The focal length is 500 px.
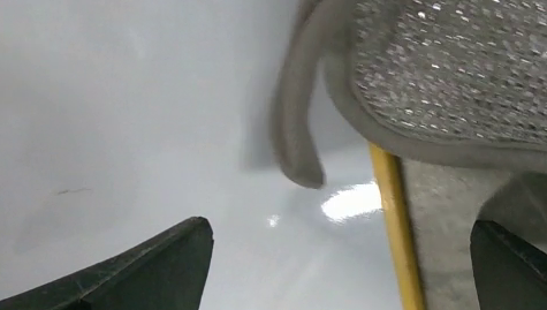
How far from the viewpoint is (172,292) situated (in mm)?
122

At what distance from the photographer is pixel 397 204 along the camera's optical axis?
6.02 inches

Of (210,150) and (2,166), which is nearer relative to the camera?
(210,150)

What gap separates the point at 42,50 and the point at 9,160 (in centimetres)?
6.6

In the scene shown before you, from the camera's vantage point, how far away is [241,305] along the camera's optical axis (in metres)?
0.21

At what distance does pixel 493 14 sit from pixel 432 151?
38 millimetres

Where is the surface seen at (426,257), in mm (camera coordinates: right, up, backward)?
(50, -33, -157)

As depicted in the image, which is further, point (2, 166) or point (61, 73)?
point (2, 166)

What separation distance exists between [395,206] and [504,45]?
0.200ft

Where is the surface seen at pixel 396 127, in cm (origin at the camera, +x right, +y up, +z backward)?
(3.4, 0.8, -13.3)

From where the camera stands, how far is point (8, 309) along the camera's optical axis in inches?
3.46

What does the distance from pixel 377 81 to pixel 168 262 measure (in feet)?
0.23

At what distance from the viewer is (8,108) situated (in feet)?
0.74

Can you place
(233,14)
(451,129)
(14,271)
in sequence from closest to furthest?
(451,129), (233,14), (14,271)

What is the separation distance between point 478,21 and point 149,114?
0.12 metres

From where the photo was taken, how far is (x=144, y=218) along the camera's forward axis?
215 millimetres

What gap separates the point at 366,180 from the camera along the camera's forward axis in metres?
0.15

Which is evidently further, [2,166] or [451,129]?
[2,166]

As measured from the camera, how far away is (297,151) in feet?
0.52

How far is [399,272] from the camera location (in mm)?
164

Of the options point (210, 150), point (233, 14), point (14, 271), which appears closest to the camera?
point (233, 14)

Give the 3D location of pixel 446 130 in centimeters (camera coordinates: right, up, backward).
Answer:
(4.6, 0.7, -12.7)
